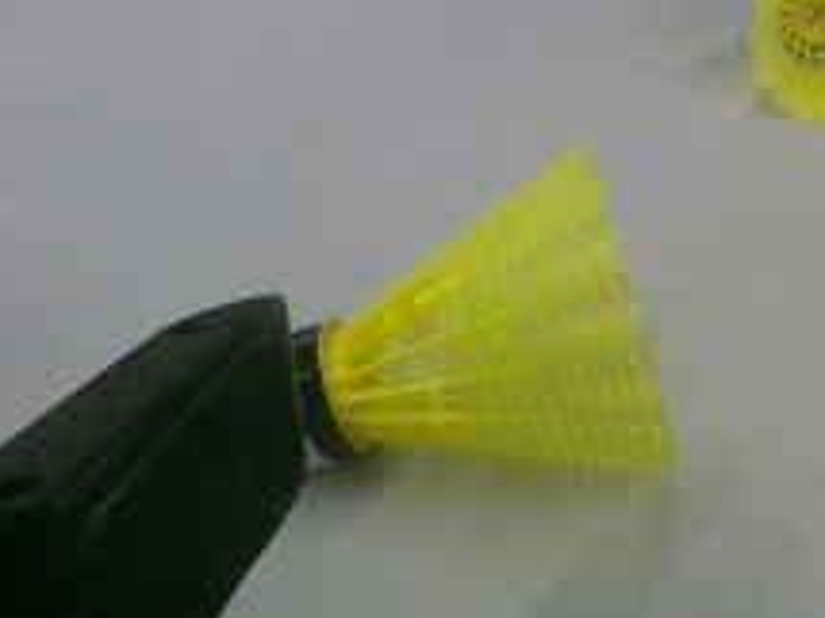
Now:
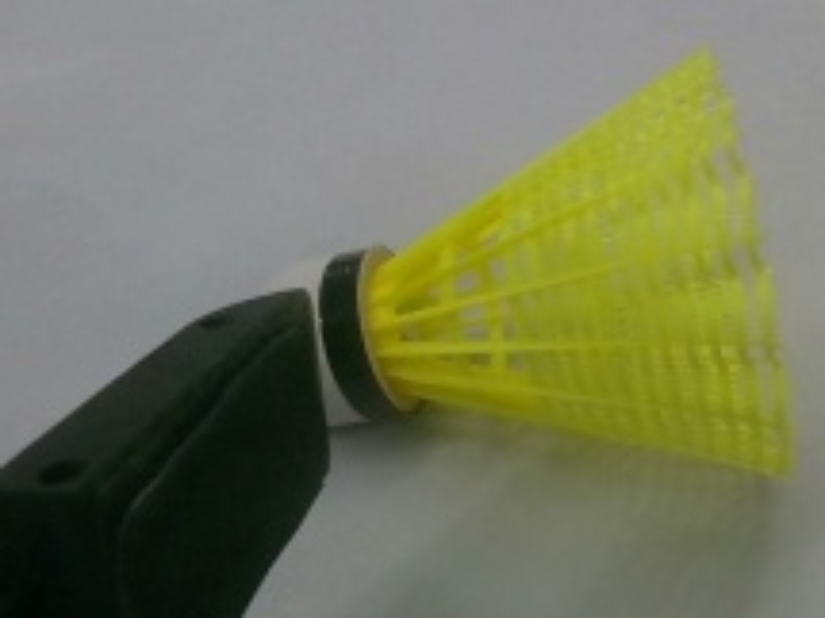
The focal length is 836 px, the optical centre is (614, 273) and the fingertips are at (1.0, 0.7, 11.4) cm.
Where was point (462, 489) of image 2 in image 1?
[412, 517]
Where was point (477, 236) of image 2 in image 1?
[414, 299]
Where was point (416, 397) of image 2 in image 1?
[371, 439]
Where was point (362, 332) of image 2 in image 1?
[324, 385]
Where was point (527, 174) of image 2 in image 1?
[451, 249]
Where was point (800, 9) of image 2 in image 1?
[677, 114]
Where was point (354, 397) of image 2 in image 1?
[320, 443]
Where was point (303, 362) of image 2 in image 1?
[277, 372]
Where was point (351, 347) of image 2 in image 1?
[315, 399]
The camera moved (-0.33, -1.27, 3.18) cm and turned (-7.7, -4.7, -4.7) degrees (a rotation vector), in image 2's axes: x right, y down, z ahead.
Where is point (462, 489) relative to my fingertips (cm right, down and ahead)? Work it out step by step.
Same point in image 1: (412, 517)
Lens distortion: small
With the camera's turn undone = (412, 517) rotated by (7.7, 4.7, 4.7) degrees = (474, 382)
Parallax in y = 382 − 489 = -107 px
Pixels from centre = 382 − 273 = 109 px
Depth = (focal length × move down − pixels from centre × move ahead) / parallax = (836 × (-1.27) − 109 × 3.18) / (-107) = (-1061.72 − 346.62) / (-107) = -1408.34 / (-107) = 13.2 cm
Right of the camera = (x − centre x) × depth / focal length = (462 − 614) × 13.2 / 836 = -2.4 cm
Down from the camera = (y − centre y) × depth / focal length = (489 − 273) × 13.2 / 836 = 3.4 cm
From the fingertips = (right, down, depth) − fingertips = (-2.4, 3.4, 13.2) − (1.0, 0.7, 11.4) = (-3.4, 2.7, 1.8) cm
Would closing now pinch that exact spot? no
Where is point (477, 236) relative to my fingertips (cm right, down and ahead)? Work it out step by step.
Same point in image 1: (414, 299)
Lens distortion: small
With the camera's turn undone = (414, 299) rotated by (7.7, 4.7, 4.7) degrees = (487, 173)
Parallax in y = 173 − 236 = -63 px
Pixels from centre = 173 − 273 = -100 px
Depth = (focal length × move down − pixels from centre × move ahead) / parallax = (836 × (-1.27) − (-100) × 3.18) / (-63) = (-1061.72 − (-318)) / (-63) = -743.72 / (-63) = 11.8 cm
Right of the camera = (x − centre x) × depth / focal length = (477 − 614) × 11.8 / 836 = -1.9 cm
Down from the camera = (y − centre y) × depth / focal length = (236 − 273) × 11.8 / 836 = -0.5 cm
From the fingertips = (right, down, depth) − fingertips = (-1.9, -0.5, 11.8) − (1.0, 0.7, 11.4) = (-2.9, -1.2, 0.4) cm
Would closing now pinch that exact spot? maybe
